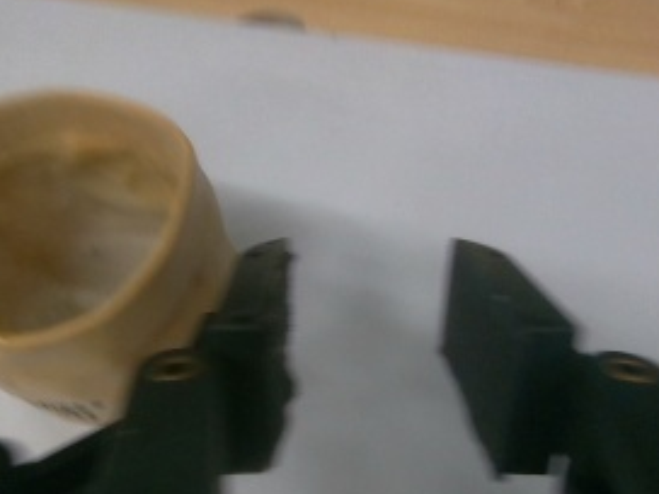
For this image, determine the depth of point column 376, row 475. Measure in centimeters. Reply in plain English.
Relative to the camera, point column 376, row 475 sits at a depth of 14.9 cm.
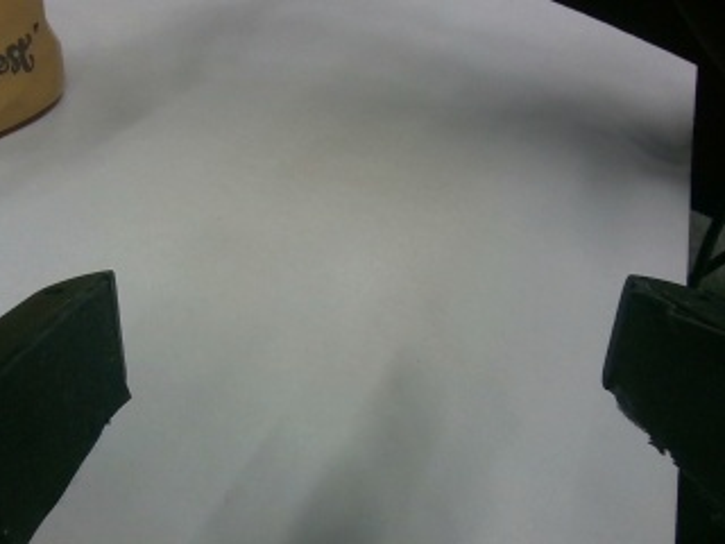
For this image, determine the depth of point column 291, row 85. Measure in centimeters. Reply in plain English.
Relative to the camera, point column 291, row 85 sits at a depth of 27.6 cm.
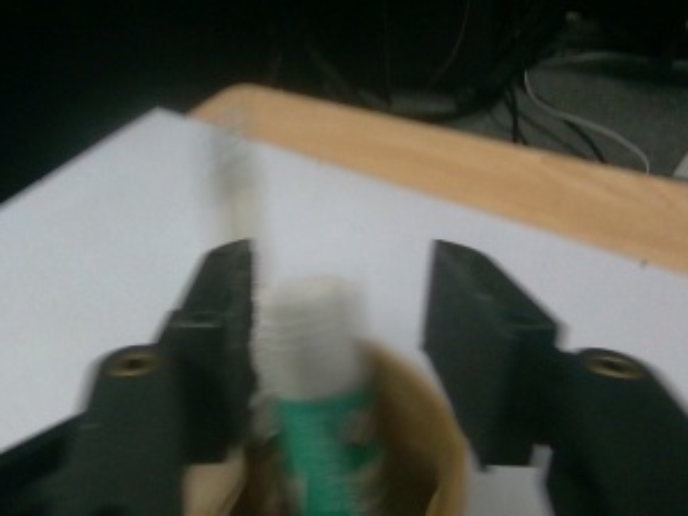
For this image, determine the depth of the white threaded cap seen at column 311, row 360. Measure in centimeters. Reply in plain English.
Relative to the camera, the white threaded cap seen at column 311, row 360 sits at a depth of 12.4 cm.
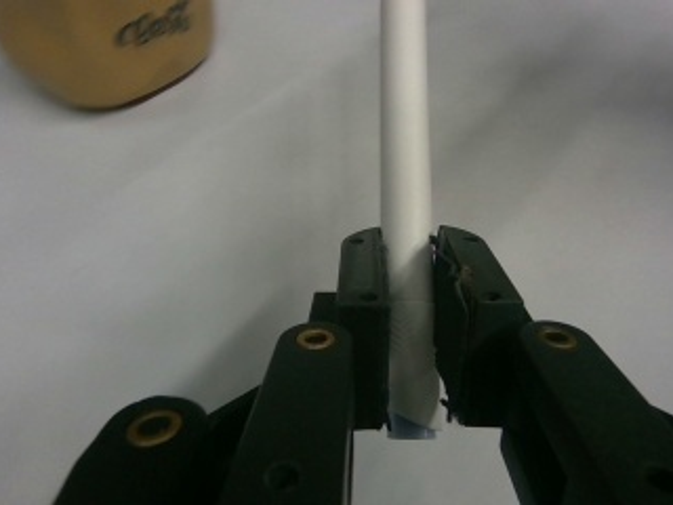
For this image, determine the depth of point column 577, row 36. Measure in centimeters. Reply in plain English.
Relative to the camera, point column 577, row 36 sits at a depth of 27.8 cm.
